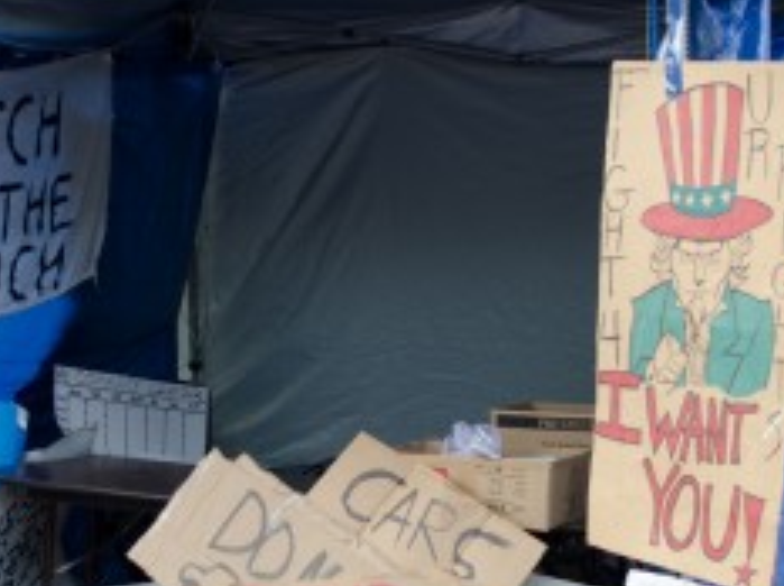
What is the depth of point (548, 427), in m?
7.051
